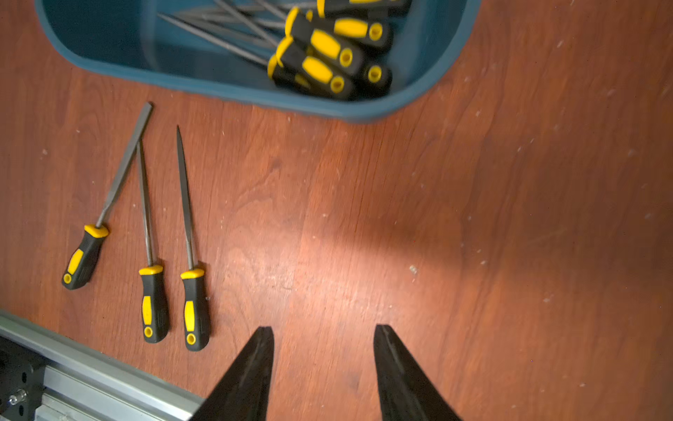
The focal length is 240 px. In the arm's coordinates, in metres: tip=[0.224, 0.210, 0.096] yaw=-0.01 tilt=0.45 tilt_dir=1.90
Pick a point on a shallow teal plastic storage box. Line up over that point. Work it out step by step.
Shallow teal plastic storage box: at (110, 37)
Where the gripper would land: (347, 273)
Error right in the picture ≈ -0.171 m
Error up in the picture ≈ 0.163 m
Picture right, in the arm's axes = (cos(yaw), sin(yaw)) = (cos(-0.01), sin(-0.01)) = (1.000, -0.010)
Picture up, in the arm's axes = (-sin(yaw), cos(yaw)) = (0.010, 1.000)
Move = error right × picture right + error up × picture up = -0.171 × (1.000, -0.010) + 0.163 × (0.010, 1.000) = (-0.169, 0.165) m
Goal = tip + move = (0.224, 0.210) + (-0.169, 0.165) = (0.055, 0.375) m
Length of the move = √((-0.169)² + 0.165²) = 0.236 m
Lined up to begin with (within 0.02 m)? 0.236 ≥ 0.02, so no
